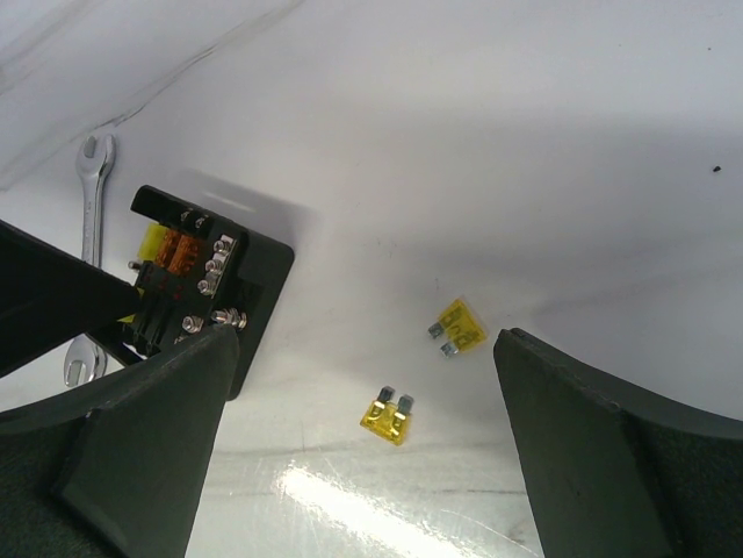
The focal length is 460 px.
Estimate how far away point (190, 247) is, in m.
0.221
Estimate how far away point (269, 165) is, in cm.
24.3
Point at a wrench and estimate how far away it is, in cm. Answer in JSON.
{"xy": [86, 357], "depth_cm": 28.0}
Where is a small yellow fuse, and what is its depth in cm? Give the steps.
Pixel: (457, 322)
Endpoints: (443, 312), (468, 348)
Apparent size = √((468 - 443)² + (348 - 312)²) = 44 px
Real size ≈ 1.8 cm
Depth = focal length · real size / apparent size = 460 · 1.8 / 44 = 18.8 cm
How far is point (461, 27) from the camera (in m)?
0.205
